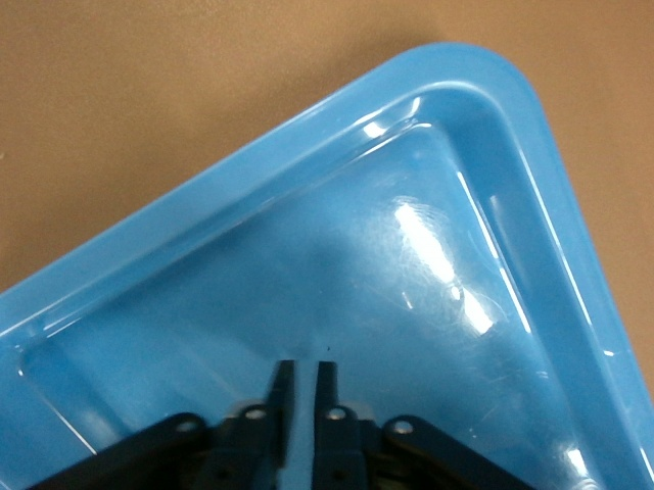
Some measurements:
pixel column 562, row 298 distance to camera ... 15.7 cm
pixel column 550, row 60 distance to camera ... 15.5 cm
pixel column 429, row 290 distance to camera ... 17.8 cm
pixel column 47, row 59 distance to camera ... 14.6 cm
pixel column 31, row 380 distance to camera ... 18.0 cm
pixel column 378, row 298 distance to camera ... 17.8 cm
